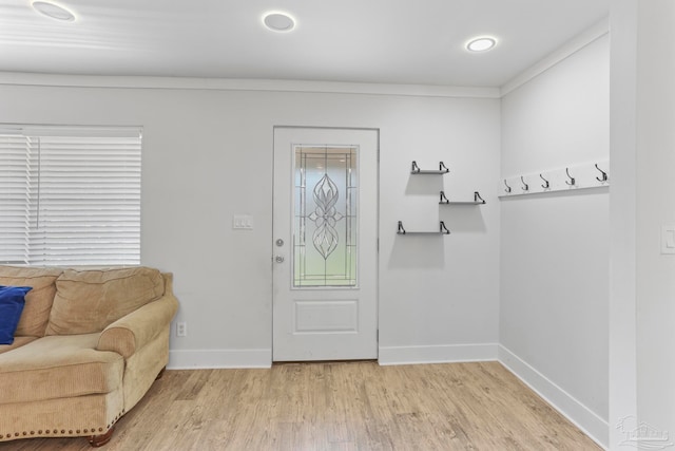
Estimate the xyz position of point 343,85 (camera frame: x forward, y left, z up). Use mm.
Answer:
(2814, -49, 1196)

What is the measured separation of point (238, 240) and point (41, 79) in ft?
6.62

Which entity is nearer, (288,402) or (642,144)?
(642,144)

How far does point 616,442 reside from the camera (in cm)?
128

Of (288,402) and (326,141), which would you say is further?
(326,141)

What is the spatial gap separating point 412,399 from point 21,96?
3817mm

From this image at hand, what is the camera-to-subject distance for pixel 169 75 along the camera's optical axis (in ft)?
8.80

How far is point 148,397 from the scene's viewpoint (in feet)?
7.56

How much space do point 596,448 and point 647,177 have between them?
1579 mm

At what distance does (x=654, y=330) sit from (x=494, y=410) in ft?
4.18

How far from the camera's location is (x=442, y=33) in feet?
6.76

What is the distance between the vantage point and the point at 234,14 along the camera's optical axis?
1.88m

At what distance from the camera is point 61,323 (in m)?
2.24

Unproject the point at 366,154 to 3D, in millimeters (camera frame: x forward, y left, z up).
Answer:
(2881, -253, 617)

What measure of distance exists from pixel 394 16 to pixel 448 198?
154cm

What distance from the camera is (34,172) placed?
271 cm

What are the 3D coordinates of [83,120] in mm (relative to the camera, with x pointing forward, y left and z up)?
(2701, 2076, 855)

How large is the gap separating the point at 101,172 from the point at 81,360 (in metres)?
1.64

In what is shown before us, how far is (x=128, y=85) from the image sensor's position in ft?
8.87

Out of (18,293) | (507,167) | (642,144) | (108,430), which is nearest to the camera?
(642,144)

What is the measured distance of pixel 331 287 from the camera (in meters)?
2.88

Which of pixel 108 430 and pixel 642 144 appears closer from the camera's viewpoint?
pixel 642 144

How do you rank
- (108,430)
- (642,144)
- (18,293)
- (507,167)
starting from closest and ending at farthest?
1. (642,144)
2. (108,430)
3. (18,293)
4. (507,167)
